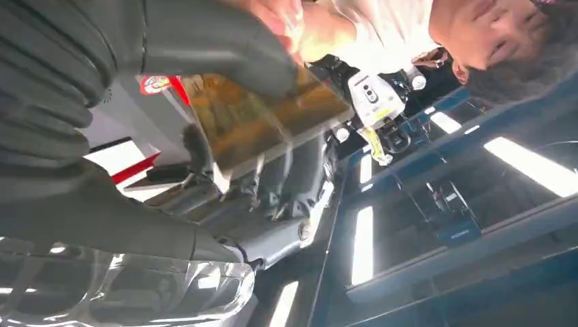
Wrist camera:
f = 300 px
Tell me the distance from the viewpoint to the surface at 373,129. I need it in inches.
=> Roughly 78.4 in.
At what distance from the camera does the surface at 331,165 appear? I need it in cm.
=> Roughly 542.9 cm.
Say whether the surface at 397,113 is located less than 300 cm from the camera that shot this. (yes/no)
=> Yes.
